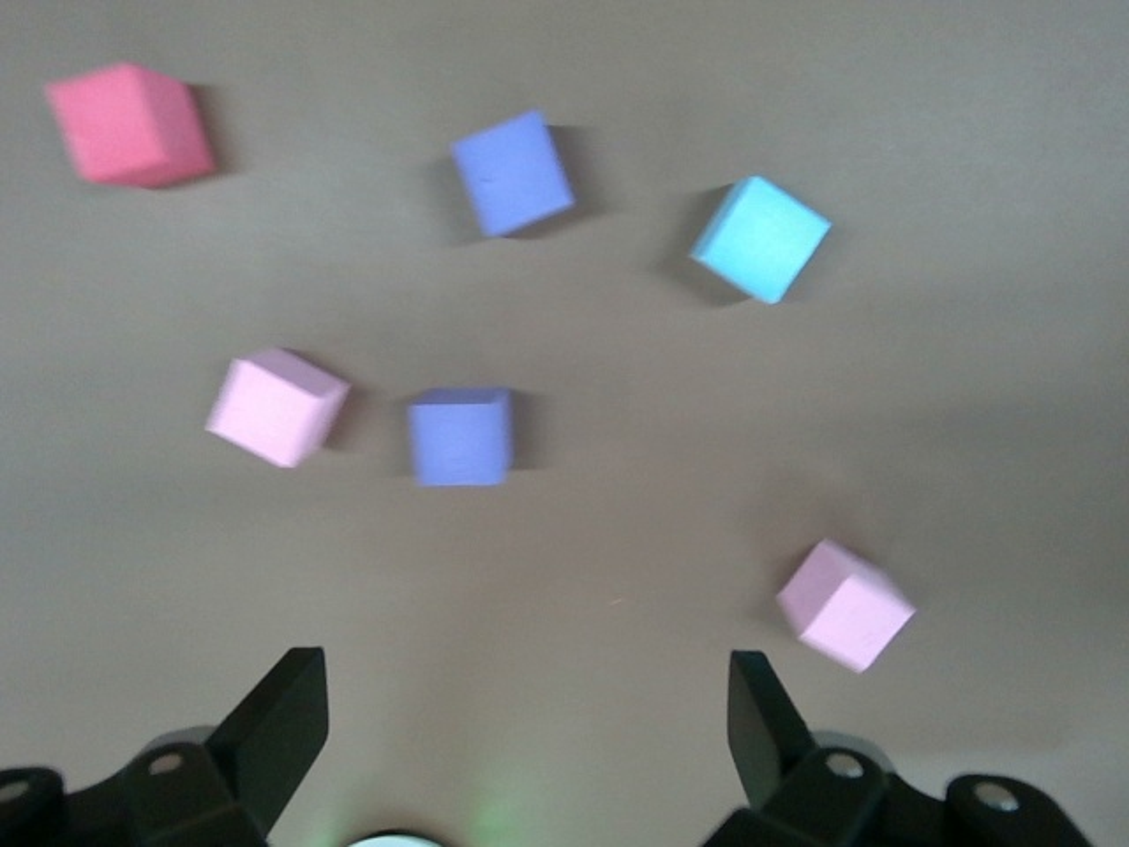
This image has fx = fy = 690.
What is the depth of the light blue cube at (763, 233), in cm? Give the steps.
Physical span ≈ 6.4 cm
Endpoints: (731, 283), (788, 196)
Span in the image = sqrt((788 - 731)^2 + (283 - 196)^2) = 104 px
Distance from the camera = focal length * physical span / span in the image = 690 * 6.4 / 104 = 42.5 cm
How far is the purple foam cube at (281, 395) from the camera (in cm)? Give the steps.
Physical span ≈ 8.0 cm
Endpoints: (252, 453), (300, 358)
Span in the image = sqrt((300 - 252)^2 + (453 - 358)^2) = 106 px
Distance from the camera = focal length * physical span / span in the image = 690 * 8.0 / 106 = 52.1 cm
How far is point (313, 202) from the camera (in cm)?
50.2
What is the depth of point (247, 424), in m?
0.488
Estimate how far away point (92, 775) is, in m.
0.650
